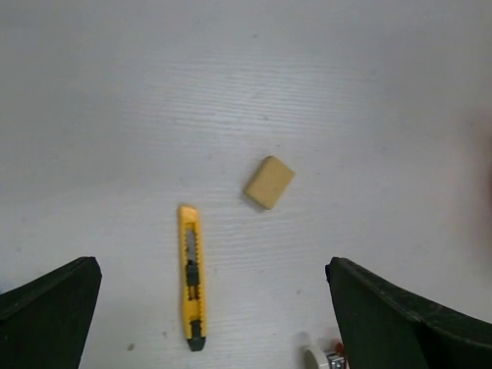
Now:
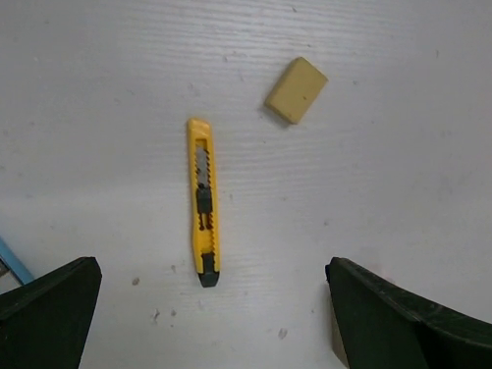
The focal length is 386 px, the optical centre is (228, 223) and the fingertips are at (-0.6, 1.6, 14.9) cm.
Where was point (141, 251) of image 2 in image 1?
[136, 320]
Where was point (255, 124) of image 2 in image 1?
[236, 209]
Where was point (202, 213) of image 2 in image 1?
[191, 285]
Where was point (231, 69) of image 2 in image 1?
[214, 165]
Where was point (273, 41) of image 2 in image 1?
[249, 143]
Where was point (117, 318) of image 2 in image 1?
out of view
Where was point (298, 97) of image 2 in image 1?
[271, 188]
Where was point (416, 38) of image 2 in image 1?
[367, 139]
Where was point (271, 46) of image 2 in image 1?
[248, 147]
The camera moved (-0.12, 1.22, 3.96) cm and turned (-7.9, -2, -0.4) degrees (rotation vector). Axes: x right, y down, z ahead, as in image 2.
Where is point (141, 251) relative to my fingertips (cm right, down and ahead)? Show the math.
Same point in image 1: (136, 320)
Lens distortion: small
Without the rotation = (136, 320) rotated by (7.9, 2, 0.4) degrees = (152, 264)
Disparity in y = 264 − 251 = 13 px
Pixels from centre = 264 − 223 = 41 px
Depth = (focal length × move down − pixels from centre × move ahead) / disparity = (386 × 1.22 − 41 × 3.96) / 13 = (470.92 − 162.36) / 13 = 308.56 / 13 = 23.7 cm
Right of the camera = (x − centre x) × depth / focal length = (141 − 228) × 23.7 / 386 = -5.3 cm
Down from the camera = (y − centre y) × depth / focal length = (251 − 223) × 23.7 / 386 = 1.7 cm
From the fingertips = (right, down, depth) − fingertips = (-5.3, 1.7, 23.7) − (-0.6, 1.6, 14.9) = (-4.7, 0.1, 8.8) cm
Is that point where the fingertips would close? no
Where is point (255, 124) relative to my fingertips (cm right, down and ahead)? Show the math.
Same point in image 1: (236, 209)
Lens distortion: small
Without the rotation = (236, 209) rotated by (7.9, 2, 0.4) degrees = (250, 155)
Disparity in y = 155 − 124 = 31 px
Pixels from centre = 155 − 223 = -68 px
Depth = (focal length × move down − pixels from centre × move ahead) / disparity = (386 × 1.22 − (-68) × 3.96) / 31 = (470.92 − (-269.28)) / 31 = 740.2 / 31 = 23.9 cm
Right of the camera = (x − centre x) × depth / focal length = (255 − 228) × 23.9 / 386 = 1.7 cm
Down from the camera = (y − centre y) × depth / focal length = (124 − 223) × 23.9 / 386 = -6.1 cm
From the fingertips = (right, down, depth) − fingertips = (1.7, -6.1, 23.9) − (-0.6, 1.6, 14.9) = (2.3, -7.7, 9.0) cm
Is that point where the fingertips would close? no
